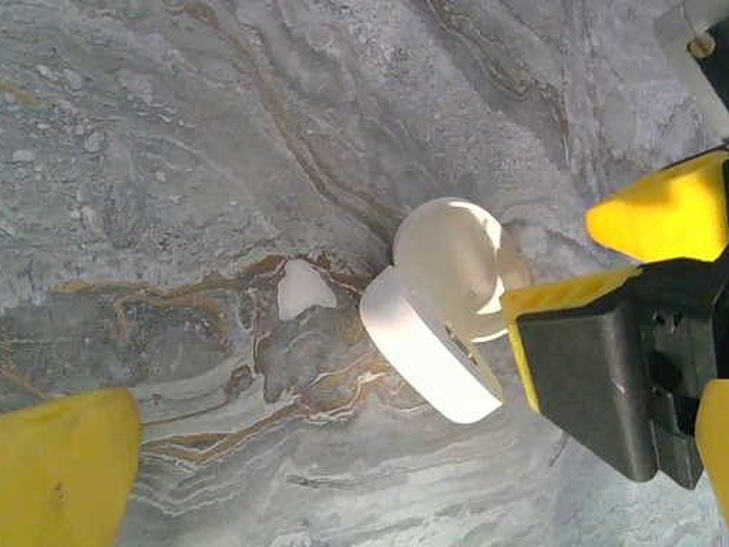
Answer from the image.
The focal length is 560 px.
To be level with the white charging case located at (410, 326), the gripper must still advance 0.06 m.
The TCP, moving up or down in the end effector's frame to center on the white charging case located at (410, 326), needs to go 0.03 m down.
